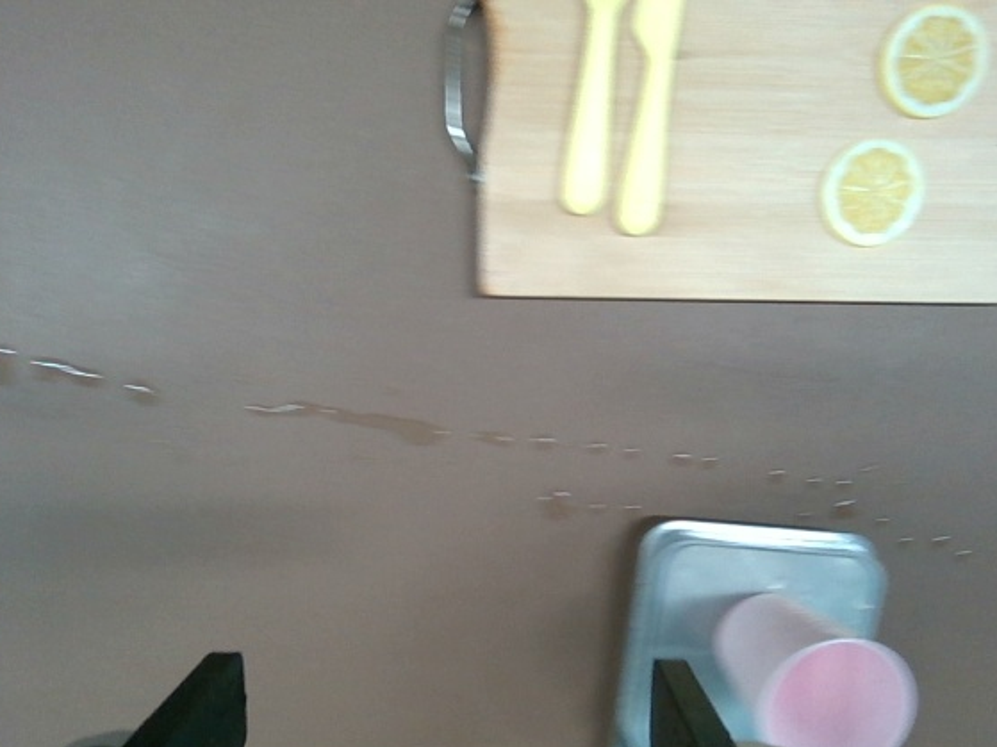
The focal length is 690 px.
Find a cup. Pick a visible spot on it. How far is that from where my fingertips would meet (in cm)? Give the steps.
Where the fingertips would meet: at (449, 696), depth ≈ 16.4 cm
Cup: at (830, 696), depth ≈ 34.2 cm
Ahead = object depth - fingertip depth = 34.2 - 16.4 = 17.8 cm
Right of the fingertips ≈ 17.9 cm
Down from the fingertips ≈ 6.8 cm
Distance = sqrt(ahead^2 + right^2 + down^2) = sqrt(17.8^2 + 17.9^2 + 6.8^2) = 26.1 cm
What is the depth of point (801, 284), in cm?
40.9
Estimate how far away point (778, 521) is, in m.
0.447
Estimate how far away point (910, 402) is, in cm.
43.6
